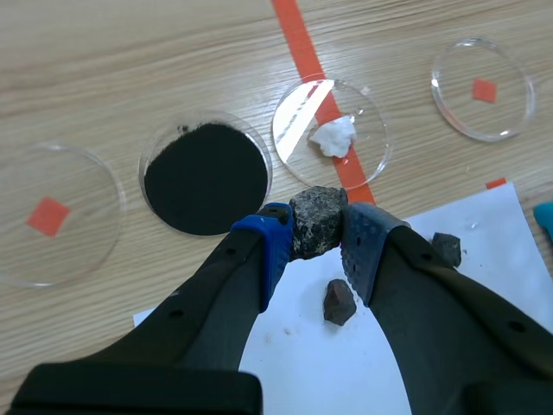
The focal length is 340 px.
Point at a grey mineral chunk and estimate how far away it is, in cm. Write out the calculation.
Location: (317, 207)
Edges: (318, 187), (319, 255)
Size in the image = sqrt((319 - 318)**2 + (255 - 187)**2) = 68 px
True size ~ 3.1 cm
Depth = focal length * true size / size in the image = 340 * 3.1 / 68 = 15.5 cm
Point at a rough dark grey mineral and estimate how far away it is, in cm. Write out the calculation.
Location: (339, 304)
Edges: (335, 323), (345, 282)
Size in the image = sqrt((345 - 335)**2 + (323 - 282)**2) = 42 px
True size ~ 2.8 cm
Depth = focal length * true size / size in the image = 340 * 2.8 / 42 = 22.7 cm
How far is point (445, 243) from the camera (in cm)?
23.9
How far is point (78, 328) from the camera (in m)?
0.21
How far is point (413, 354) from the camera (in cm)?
10.1
